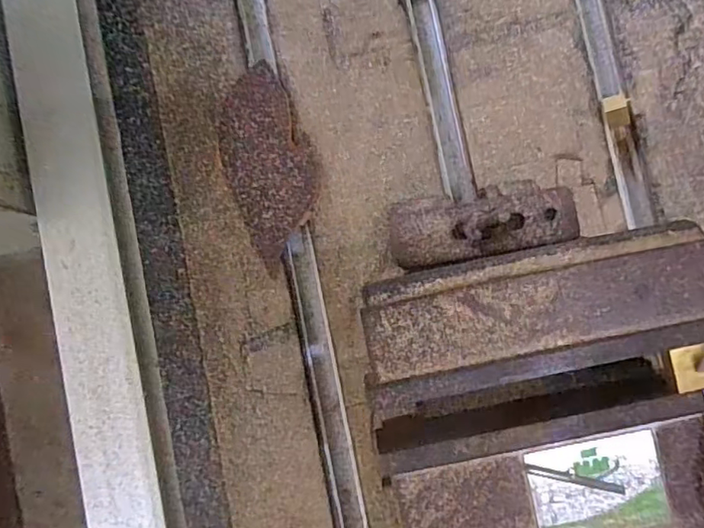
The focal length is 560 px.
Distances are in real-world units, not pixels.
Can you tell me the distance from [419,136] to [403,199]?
1.50 inches

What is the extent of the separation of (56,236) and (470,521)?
0.895 feet

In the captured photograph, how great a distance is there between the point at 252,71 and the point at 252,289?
12.6cm

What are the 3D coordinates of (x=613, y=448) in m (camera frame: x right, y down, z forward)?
(0.099, 0.070, 0.212)

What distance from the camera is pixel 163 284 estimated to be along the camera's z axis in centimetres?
32.2

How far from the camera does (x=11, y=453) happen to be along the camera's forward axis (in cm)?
104.7

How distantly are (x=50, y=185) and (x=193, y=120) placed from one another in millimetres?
95

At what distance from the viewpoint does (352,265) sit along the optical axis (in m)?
0.322

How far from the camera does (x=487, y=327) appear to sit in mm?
216

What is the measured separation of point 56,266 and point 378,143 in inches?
7.97

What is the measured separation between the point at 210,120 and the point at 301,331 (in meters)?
0.133

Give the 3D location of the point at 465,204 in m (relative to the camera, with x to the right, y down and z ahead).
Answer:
(0.061, -0.032, 0.301)

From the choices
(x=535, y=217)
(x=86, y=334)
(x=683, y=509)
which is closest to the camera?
(x=683, y=509)

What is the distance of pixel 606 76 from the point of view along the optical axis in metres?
0.343

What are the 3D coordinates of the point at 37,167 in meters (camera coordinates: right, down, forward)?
(-0.189, -0.058, 0.336)

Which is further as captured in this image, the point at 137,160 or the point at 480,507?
the point at 137,160

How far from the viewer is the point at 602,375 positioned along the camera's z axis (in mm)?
246

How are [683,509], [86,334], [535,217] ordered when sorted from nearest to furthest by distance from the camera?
1. [683,509]
2. [535,217]
3. [86,334]

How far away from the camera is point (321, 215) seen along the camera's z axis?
1.058 ft

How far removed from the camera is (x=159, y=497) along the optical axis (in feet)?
1.060

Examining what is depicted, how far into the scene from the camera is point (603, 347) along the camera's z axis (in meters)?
0.210

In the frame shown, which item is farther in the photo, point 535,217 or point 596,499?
point 535,217

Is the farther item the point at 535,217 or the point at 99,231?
the point at 99,231
